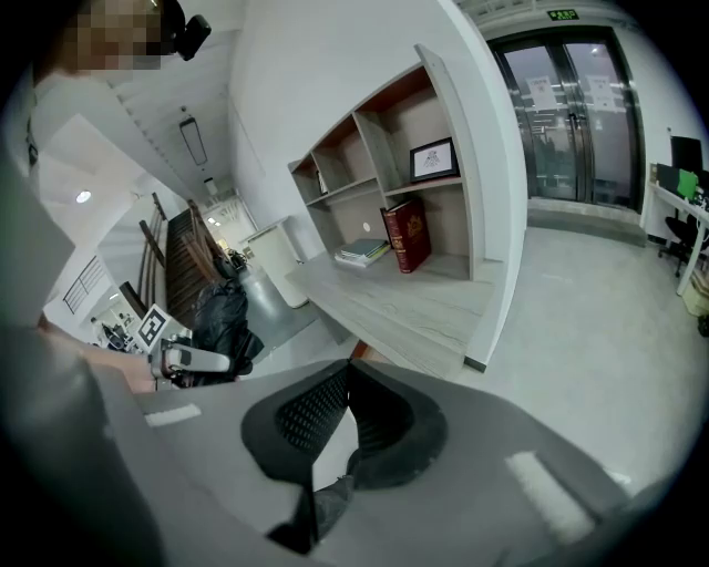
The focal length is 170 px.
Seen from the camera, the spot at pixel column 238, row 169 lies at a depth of 251.2 centimetres.
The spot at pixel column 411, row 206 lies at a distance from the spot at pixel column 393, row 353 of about 50.2 centimetres.
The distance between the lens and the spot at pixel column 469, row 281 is 47.4 centimetres.
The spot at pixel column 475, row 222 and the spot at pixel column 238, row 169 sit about 380.9 centimetres from each other.
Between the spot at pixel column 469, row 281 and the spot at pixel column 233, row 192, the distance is 572.8 centimetres.
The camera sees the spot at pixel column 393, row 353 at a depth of 38.3 centimetres.
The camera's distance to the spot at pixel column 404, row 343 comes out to 39.5 centimetres.
